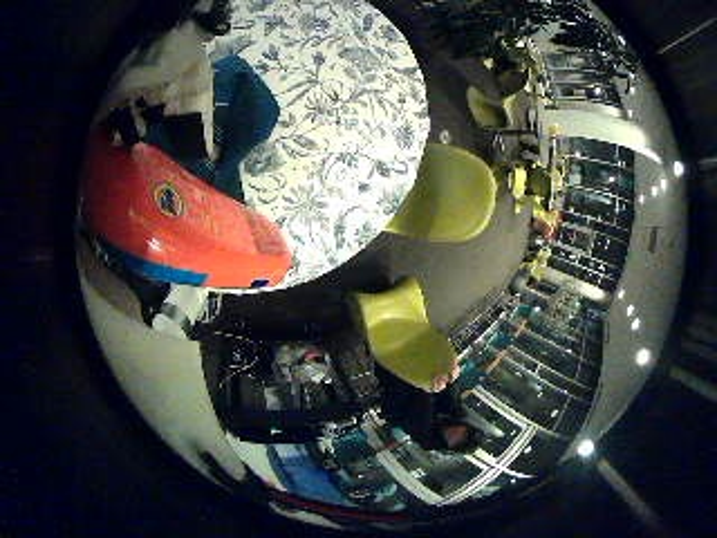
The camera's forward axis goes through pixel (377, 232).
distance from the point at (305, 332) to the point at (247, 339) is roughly 20.7 inches
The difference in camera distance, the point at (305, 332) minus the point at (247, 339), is 14.7 inches.
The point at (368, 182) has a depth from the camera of 16.9 inches.
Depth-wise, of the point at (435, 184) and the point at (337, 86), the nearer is the point at (337, 86).
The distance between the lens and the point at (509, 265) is 140.4 inches.
